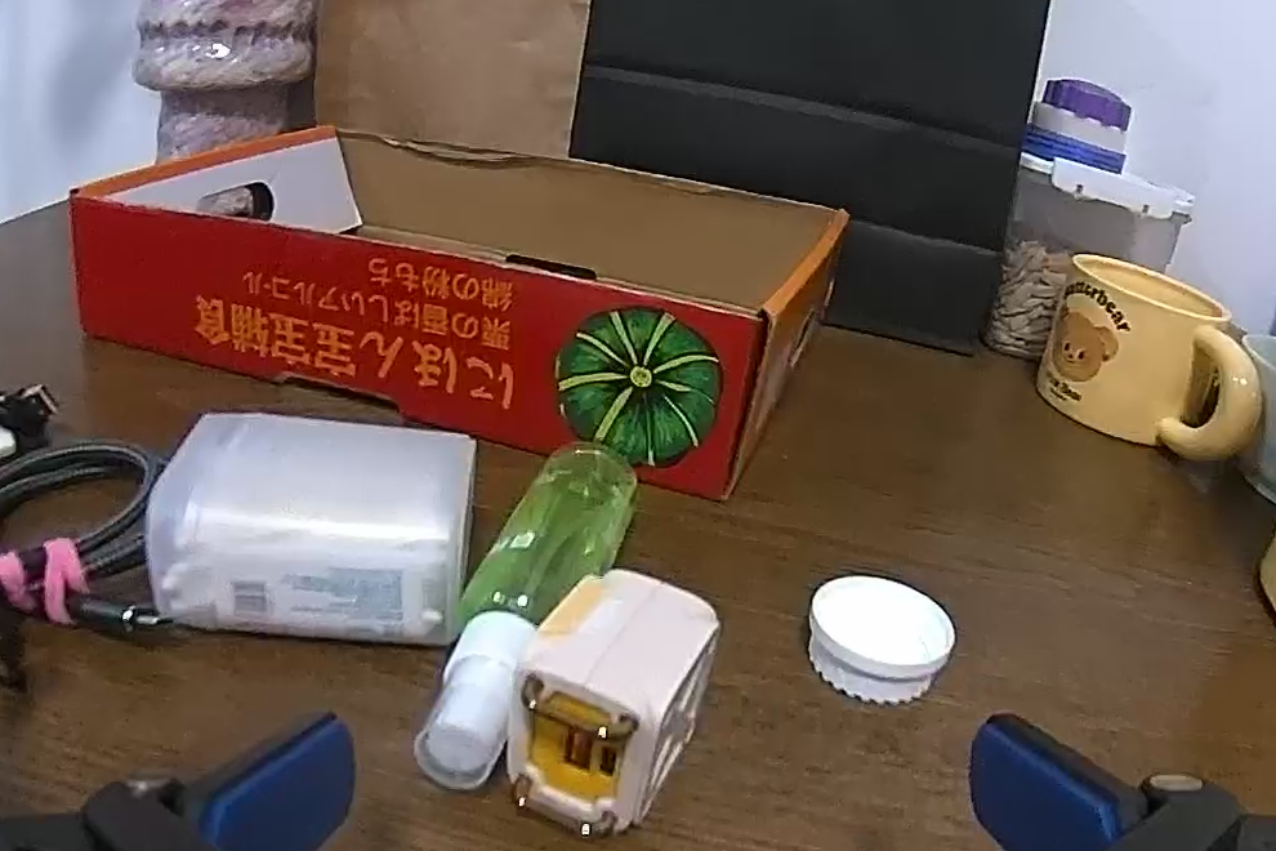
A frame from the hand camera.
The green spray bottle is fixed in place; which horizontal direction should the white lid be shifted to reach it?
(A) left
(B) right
(A) left
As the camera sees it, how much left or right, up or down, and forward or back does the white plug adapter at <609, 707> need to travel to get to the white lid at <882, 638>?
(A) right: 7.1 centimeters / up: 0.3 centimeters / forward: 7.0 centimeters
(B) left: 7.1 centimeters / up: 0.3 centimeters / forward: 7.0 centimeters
(A) right: 7.1 centimeters / up: 0.3 centimeters / forward: 7.0 centimeters
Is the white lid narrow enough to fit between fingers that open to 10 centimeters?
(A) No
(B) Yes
(B) Yes
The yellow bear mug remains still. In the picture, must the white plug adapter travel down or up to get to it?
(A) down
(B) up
(B) up
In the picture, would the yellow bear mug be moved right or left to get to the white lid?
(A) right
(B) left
(B) left
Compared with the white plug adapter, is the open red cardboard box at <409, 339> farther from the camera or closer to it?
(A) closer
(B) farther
(B) farther
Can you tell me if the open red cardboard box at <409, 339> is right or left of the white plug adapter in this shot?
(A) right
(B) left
(B) left
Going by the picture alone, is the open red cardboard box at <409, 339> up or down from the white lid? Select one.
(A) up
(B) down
(A) up
